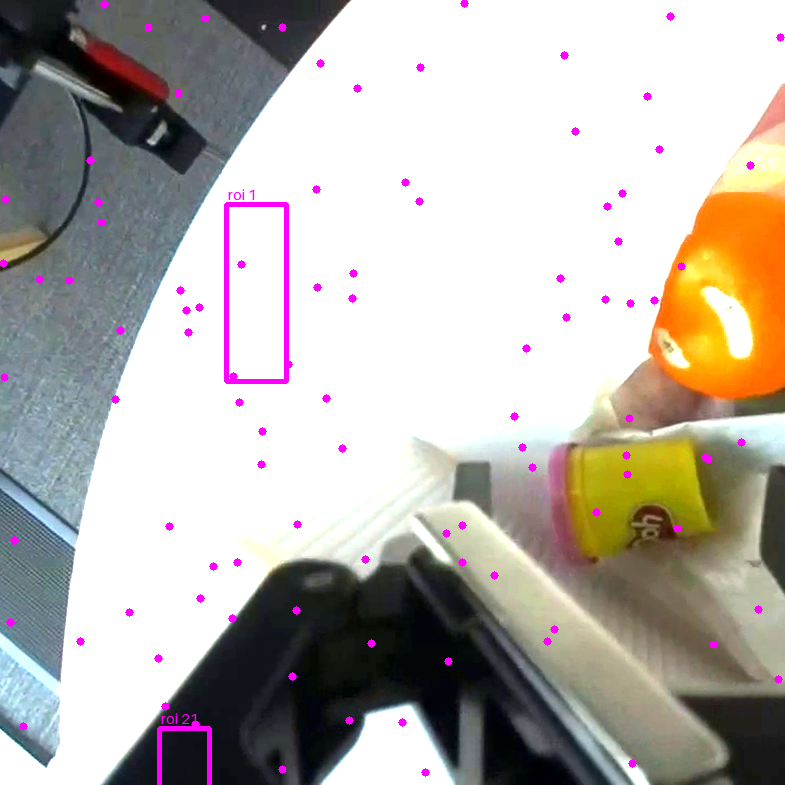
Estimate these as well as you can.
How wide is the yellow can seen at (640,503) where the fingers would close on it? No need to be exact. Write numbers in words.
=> Two inches.
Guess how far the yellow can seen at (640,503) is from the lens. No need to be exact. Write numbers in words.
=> Twelve inches.
